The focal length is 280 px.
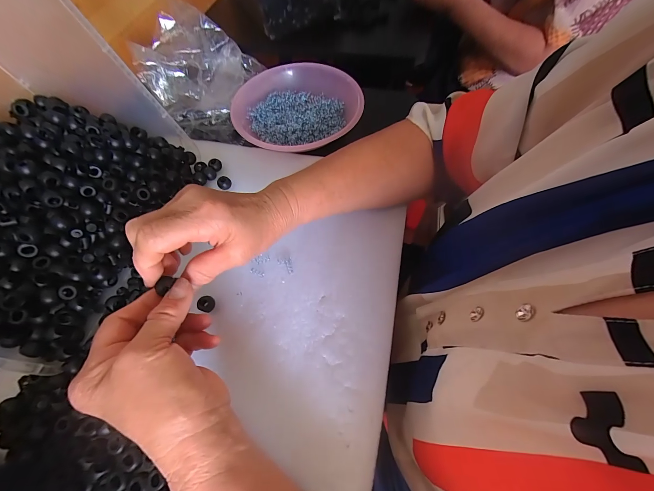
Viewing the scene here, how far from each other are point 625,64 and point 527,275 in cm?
14.1

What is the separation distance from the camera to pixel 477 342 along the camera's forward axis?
0.219 meters

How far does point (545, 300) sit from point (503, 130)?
14.7cm

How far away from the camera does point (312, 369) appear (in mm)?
268

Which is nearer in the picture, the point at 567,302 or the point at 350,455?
the point at 567,302

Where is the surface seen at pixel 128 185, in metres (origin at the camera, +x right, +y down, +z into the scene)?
(-0.232, -0.070, 0.329)

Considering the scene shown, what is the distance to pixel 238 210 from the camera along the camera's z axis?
22.0cm

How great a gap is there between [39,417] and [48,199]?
20.1cm

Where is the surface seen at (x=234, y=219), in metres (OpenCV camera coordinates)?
(-0.070, -0.020, 0.214)

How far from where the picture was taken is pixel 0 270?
0.255 metres

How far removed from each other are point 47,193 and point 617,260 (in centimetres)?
46.0

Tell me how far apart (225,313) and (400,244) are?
0.207 meters

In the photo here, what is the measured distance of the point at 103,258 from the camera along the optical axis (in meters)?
0.300

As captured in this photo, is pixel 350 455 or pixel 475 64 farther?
pixel 475 64

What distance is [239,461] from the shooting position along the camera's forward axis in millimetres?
181

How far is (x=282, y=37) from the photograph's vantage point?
1.787ft

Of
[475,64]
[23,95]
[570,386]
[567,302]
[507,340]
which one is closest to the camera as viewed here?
[570,386]

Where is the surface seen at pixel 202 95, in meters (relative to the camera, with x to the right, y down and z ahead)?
(-0.195, -0.234, 0.439)

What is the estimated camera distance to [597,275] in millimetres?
163

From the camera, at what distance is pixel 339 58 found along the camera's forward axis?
0.556 m

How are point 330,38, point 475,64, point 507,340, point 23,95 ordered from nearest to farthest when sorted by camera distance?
point 507,340 < point 23,95 < point 330,38 < point 475,64

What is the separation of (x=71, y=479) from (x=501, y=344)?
13.78 inches

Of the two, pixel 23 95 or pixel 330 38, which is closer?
pixel 23 95
